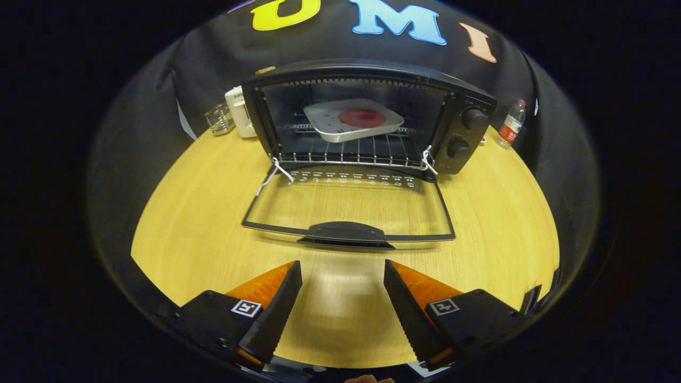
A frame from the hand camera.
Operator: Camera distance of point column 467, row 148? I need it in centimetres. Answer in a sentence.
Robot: From the look of it, point column 467, row 148 is 18.7 centimetres from the camera.
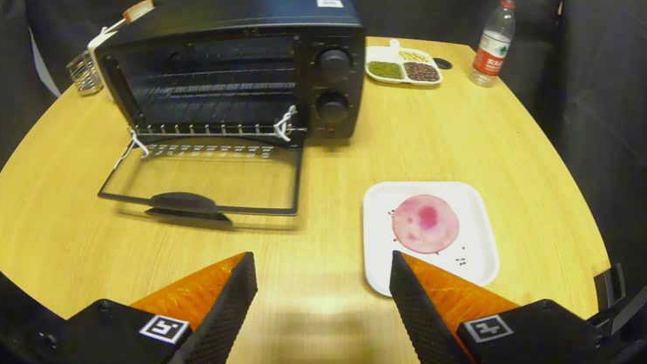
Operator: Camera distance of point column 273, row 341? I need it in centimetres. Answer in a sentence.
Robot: From the look of it, point column 273, row 341 is 21.2 centimetres from the camera.
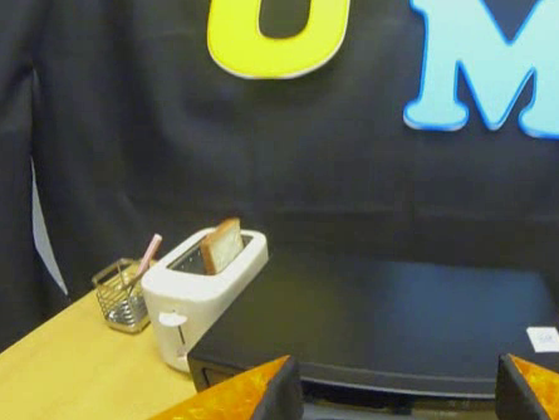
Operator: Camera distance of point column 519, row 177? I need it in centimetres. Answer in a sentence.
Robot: From the look of it, point column 519, row 177 is 63.6 centimetres from the camera.
